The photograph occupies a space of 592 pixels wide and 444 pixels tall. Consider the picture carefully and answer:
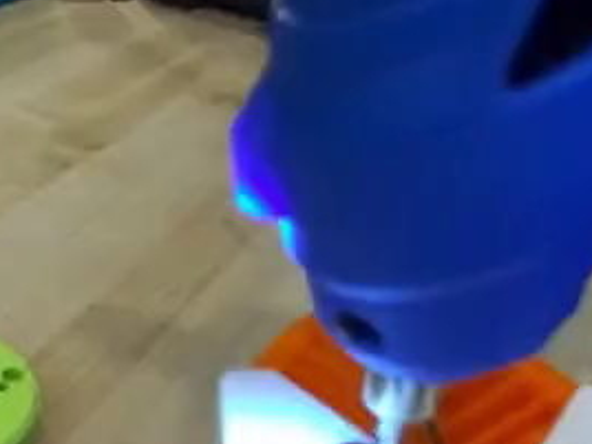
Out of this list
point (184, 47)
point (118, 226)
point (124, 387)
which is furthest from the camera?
point (184, 47)

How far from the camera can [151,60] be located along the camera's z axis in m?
0.675

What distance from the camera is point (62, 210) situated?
0.469 meters

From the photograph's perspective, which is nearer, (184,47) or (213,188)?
(213,188)

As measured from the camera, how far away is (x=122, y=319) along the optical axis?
0.402 meters

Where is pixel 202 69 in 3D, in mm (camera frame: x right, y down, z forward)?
(-80, -128, 681)

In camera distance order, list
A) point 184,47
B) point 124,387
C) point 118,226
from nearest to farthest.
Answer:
point 124,387 < point 118,226 < point 184,47

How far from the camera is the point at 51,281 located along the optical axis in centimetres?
41.3

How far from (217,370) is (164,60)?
1.201ft

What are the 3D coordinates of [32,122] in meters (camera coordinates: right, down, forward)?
(-0.183, -0.070, 0.544)

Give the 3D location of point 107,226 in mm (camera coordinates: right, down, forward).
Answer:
(-111, 2, 464)

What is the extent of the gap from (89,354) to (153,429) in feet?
0.175

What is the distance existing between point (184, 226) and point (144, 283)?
0.208 feet

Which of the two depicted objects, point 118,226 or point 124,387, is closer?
point 124,387

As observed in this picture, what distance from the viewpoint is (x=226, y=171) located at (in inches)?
21.66

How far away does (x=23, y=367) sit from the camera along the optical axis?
0.330 m

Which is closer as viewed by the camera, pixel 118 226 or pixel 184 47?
pixel 118 226

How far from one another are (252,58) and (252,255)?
29.7 cm

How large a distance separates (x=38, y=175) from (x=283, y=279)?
0.168 metres

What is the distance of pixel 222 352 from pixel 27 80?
0.309 metres

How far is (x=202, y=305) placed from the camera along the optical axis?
1.399 feet

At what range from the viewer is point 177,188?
518mm

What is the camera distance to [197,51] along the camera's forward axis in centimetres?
71.0
